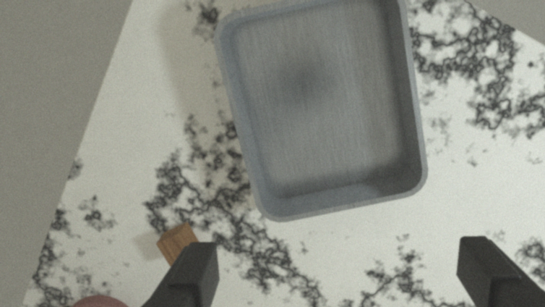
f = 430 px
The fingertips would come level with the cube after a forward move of 0.30 m.
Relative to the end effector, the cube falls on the left.
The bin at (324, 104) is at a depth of 0.46 m.
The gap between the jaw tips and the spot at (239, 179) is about 0.36 m.
